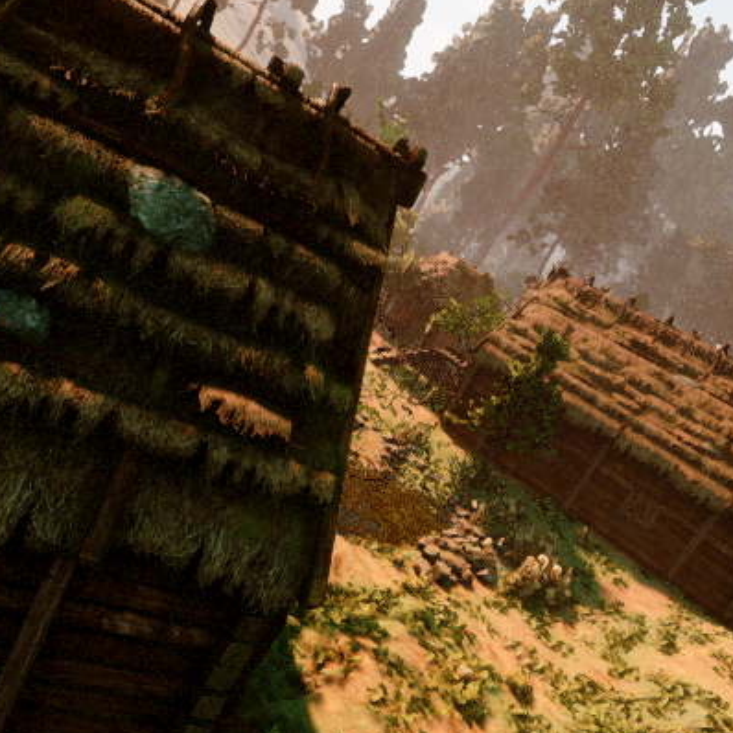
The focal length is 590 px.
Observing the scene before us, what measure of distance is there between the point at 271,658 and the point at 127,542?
16.7ft

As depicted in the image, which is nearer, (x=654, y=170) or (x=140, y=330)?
(x=140, y=330)

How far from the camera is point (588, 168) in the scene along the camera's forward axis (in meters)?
72.9

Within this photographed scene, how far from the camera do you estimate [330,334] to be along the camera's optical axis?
7.07m

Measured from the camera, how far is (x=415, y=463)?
2109 centimetres

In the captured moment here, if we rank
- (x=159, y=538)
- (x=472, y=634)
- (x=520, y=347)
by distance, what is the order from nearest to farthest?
(x=159, y=538) < (x=472, y=634) < (x=520, y=347)

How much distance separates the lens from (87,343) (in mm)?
5830

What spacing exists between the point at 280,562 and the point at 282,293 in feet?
9.78

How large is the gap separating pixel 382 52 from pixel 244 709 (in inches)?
3352

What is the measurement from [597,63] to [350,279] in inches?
2683

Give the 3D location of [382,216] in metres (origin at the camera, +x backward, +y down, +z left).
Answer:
(-8.36, -2.11, -0.24)

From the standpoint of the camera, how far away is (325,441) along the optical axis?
6674 millimetres

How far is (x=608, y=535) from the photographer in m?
20.7

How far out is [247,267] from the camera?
22.6ft

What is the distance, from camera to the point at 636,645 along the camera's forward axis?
583 inches

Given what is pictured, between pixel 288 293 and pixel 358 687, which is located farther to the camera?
pixel 358 687

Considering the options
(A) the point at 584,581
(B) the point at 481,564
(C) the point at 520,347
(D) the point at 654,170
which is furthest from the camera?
(D) the point at 654,170

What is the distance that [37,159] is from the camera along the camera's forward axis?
6148 mm

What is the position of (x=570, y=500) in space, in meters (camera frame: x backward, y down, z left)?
(-21.37, 4.94, -7.54)

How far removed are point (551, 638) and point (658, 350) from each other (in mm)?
13061

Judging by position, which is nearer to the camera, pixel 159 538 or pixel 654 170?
pixel 159 538

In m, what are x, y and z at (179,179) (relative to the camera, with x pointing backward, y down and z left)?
(-6.70, -2.08, 2.07)

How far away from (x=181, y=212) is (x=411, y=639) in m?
8.87
